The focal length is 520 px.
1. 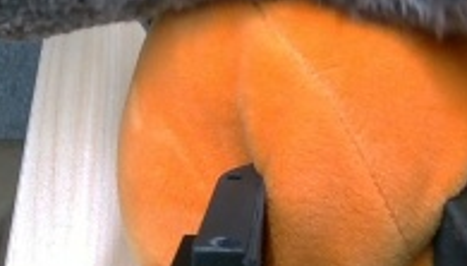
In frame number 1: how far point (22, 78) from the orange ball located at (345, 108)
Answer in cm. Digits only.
121.6
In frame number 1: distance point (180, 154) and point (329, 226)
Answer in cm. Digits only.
3.4
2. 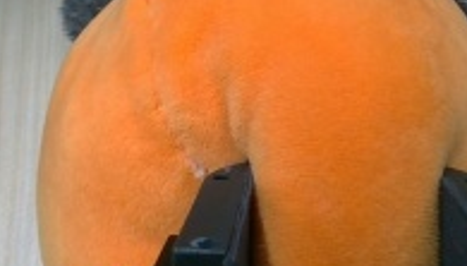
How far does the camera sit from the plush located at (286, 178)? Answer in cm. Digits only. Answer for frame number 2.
8.1
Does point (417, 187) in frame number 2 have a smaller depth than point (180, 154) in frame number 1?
Yes.
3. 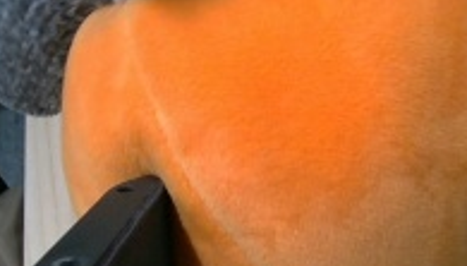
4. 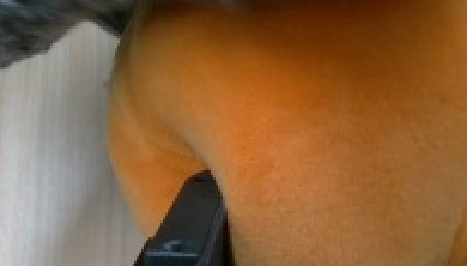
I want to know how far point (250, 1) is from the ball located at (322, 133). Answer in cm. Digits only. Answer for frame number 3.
3.3
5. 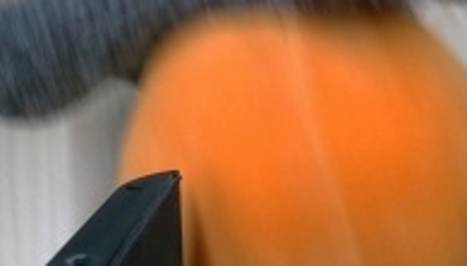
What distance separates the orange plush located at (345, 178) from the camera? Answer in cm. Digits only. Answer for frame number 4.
7.5
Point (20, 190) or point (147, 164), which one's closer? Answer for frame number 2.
point (147, 164)
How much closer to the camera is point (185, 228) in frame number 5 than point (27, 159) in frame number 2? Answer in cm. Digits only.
11.0
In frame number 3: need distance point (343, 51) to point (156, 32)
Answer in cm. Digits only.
4.1
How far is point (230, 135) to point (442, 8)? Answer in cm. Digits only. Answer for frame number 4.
3.6
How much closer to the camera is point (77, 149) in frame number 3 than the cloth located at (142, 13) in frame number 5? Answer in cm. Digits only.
4.2
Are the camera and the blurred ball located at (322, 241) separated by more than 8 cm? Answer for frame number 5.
Yes.
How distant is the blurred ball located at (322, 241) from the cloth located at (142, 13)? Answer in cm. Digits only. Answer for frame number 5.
7.6
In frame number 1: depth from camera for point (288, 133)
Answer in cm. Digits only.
8.4
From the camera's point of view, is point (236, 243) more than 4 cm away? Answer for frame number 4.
Yes.
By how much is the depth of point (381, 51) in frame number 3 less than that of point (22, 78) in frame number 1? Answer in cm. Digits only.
112.1
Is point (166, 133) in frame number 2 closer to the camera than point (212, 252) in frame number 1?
No.
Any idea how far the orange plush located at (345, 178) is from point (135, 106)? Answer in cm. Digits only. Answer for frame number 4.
4.3
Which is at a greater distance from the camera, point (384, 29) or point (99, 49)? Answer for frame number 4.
point (99, 49)
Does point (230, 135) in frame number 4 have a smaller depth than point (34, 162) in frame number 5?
Yes.
